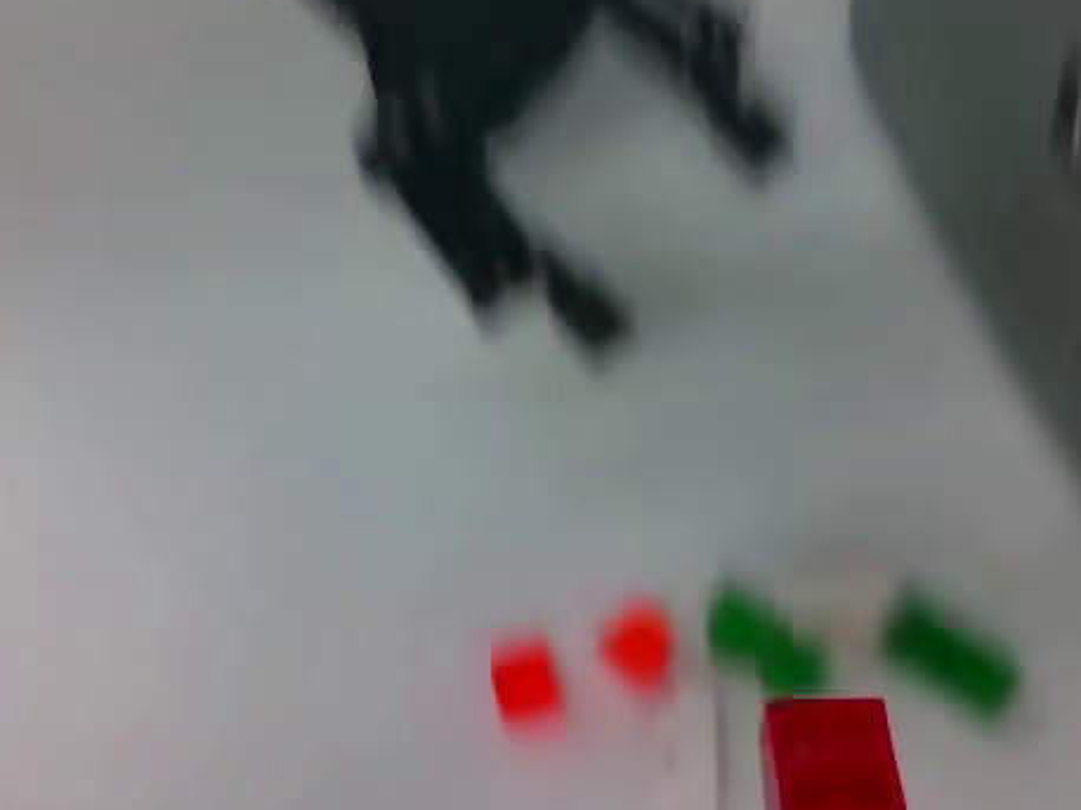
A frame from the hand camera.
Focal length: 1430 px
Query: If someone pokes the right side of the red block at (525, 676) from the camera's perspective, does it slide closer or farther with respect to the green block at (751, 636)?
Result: Farther.
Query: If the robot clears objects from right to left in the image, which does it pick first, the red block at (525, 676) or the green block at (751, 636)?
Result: The green block.
